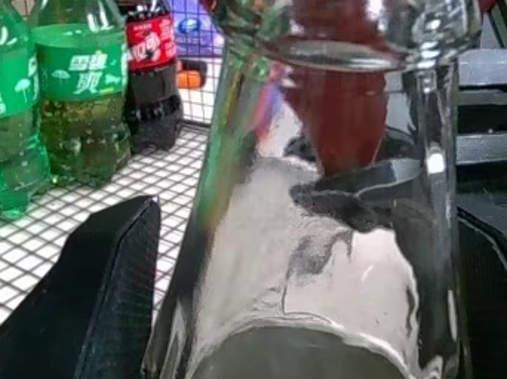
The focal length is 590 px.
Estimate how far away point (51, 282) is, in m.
0.073
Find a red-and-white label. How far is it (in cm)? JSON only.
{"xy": [153, 34], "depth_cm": 41.1}
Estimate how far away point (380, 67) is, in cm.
7.1
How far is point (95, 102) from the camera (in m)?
0.370
